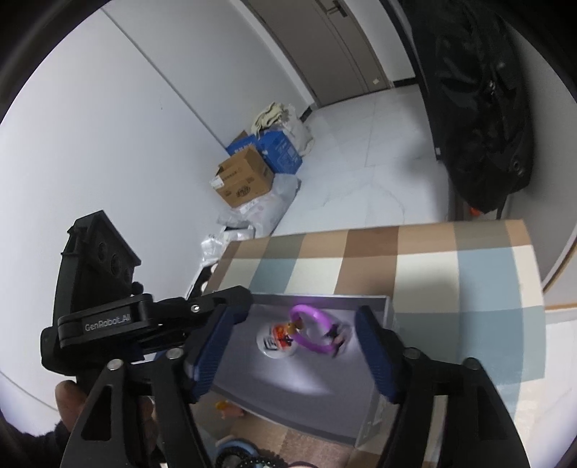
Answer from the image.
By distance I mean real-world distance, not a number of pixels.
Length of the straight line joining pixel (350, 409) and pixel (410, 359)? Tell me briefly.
The straight-line distance between pixel (350, 409) and pixel (410, 359) is 11 cm.
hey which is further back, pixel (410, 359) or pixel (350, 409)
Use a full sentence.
Between pixel (410, 359) and pixel (350, 409), the greater distance from the camera belongs to pixel (350, 409).
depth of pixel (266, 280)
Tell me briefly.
Looking through the camera, pixel (266, 280) is about 29 cm away.
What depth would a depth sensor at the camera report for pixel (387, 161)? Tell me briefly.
The depth of pixel (387, 161) is 99 cm.
